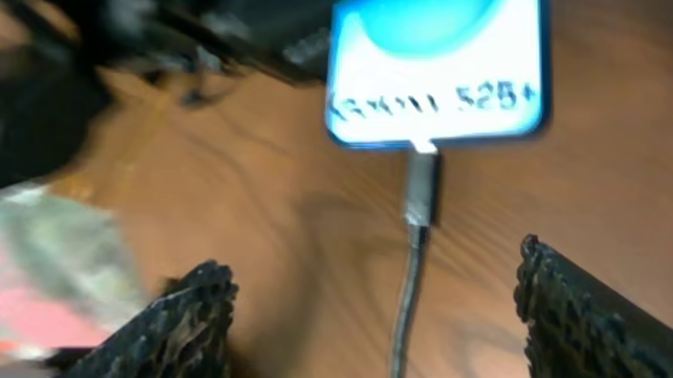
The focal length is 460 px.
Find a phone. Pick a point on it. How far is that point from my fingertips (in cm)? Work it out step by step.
Where the fingertips would meet: pixel (356, 291), depth ≈ 9.5 cm
Phone: pixel (439, 76), depth ≈ 14.7 cm
Ahead = object depth - fingertip depth = 14.7 - 9.5 = 5.2 cm
Right of the fingertips ≈ 2.6 cm
Down from the fingertips ≈ -4.9 cm
Total distance = √(ahead² + right² + down²) = √(5.2² + 2.6² + (-4.9)²) = 7.6 cm
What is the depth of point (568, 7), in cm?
35.4
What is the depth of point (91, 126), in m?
0.228
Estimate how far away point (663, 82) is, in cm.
28.7
